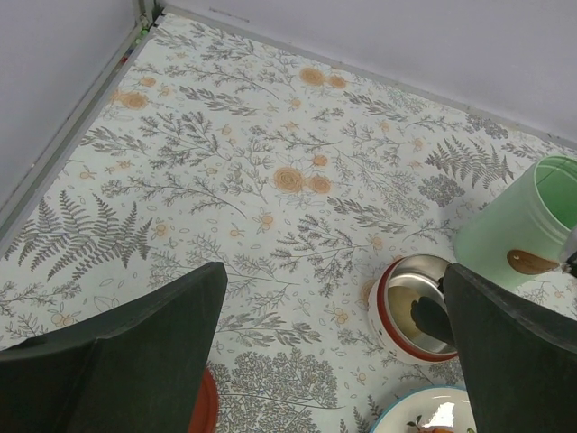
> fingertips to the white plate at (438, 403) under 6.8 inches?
No
